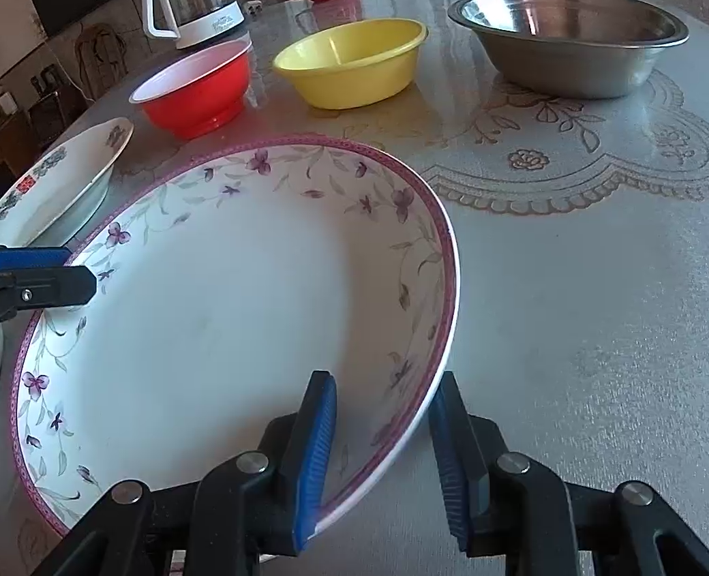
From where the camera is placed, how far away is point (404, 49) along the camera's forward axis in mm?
232

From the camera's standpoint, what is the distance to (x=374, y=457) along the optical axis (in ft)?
0.314

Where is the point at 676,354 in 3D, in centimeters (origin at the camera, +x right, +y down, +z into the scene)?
(11.1, 2.4, 11.3)

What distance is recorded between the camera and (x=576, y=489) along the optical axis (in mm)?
70

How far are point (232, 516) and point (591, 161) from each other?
0.705 ft

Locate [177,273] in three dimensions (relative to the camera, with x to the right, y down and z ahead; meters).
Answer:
(-0.087, -0.007, 0.194)

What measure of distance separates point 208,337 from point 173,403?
32 millimetres

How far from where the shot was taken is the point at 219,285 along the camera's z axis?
181 mm

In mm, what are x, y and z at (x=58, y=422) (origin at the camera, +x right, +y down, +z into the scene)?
(-131, 60, 144)

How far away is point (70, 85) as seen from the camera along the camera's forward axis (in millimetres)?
1897

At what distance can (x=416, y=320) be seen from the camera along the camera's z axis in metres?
0.136

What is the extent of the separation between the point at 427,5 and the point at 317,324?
49.5 cm

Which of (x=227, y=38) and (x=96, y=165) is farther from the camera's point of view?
(x=227, y=38)

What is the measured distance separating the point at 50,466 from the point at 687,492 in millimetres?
224

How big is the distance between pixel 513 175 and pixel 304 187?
104mm

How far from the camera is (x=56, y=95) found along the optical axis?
6.064 feet

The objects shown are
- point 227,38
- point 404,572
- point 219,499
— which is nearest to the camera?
point 219,499

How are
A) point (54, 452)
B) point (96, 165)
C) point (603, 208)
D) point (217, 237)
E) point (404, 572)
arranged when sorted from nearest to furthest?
point (404, 572) → point (54, 452) → point (603, 208) → point (217, 237) → point (96, 165)

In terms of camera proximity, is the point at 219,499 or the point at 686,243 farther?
the point at 686,243

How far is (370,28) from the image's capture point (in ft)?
0.974

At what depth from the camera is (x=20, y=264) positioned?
0.161 meters

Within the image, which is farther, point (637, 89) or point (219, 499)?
point (637, 89)

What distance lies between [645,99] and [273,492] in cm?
30.4
